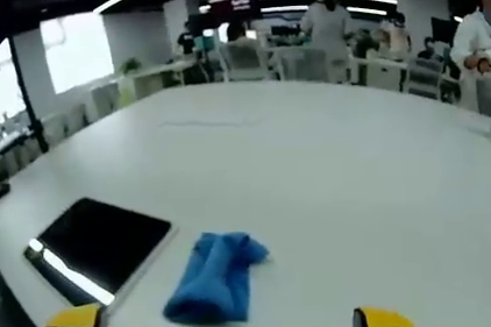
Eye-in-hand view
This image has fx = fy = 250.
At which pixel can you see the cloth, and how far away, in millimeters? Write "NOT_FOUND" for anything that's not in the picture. (215, 276), 193 millimetres
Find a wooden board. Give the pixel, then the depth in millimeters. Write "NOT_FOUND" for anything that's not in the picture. NOT_FOUND
